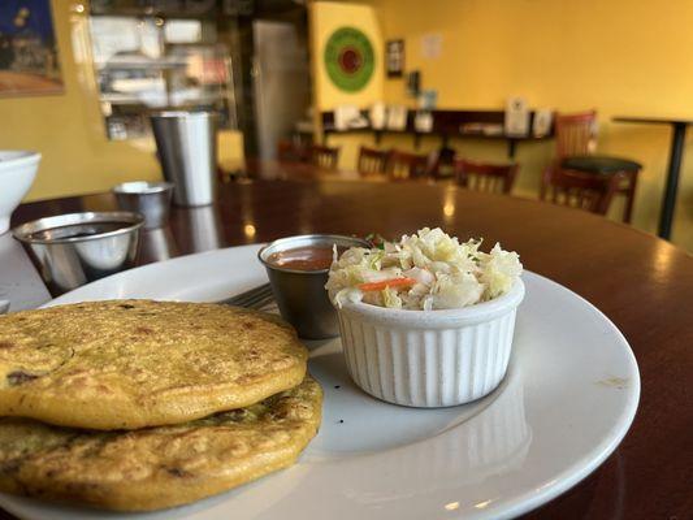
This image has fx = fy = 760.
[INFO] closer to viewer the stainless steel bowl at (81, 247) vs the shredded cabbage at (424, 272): shredded cabbage
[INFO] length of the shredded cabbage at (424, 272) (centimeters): 8.8
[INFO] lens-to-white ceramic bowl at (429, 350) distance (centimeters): 33.2
